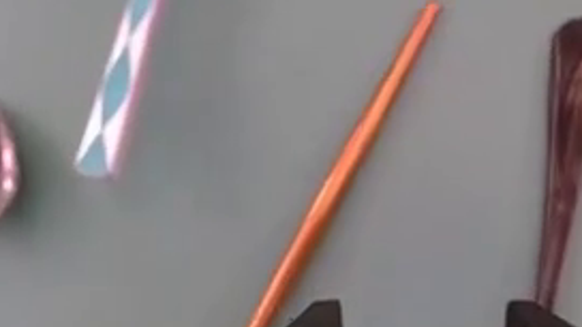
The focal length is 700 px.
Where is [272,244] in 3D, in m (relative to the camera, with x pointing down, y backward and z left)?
(0.027, -0.228, 0.005)

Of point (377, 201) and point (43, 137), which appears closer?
point (377, 201)

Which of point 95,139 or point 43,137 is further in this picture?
point 43,137

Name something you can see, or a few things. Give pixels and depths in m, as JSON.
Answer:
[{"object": "black spoon", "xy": [557, 227], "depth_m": 0.208}, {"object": "copper-gold handle", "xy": [328, 193], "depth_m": 0.224}]

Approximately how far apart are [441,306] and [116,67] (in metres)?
0.127

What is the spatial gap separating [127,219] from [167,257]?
0.020 meters

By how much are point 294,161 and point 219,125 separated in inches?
1.13

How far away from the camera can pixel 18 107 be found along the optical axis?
25.4 centimetres

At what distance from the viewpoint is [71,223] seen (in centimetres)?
24.3

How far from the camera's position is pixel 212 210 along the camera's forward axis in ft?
0.767

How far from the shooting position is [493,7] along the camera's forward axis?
8.90 inches

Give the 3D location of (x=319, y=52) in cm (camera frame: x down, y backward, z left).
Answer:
(-3.7, -23.5, -1.0)

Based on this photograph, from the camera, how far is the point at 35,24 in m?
0.258

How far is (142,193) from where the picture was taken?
0.240m

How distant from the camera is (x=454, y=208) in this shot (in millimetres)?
218

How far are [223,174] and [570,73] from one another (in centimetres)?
11.7

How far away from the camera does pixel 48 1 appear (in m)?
0.258
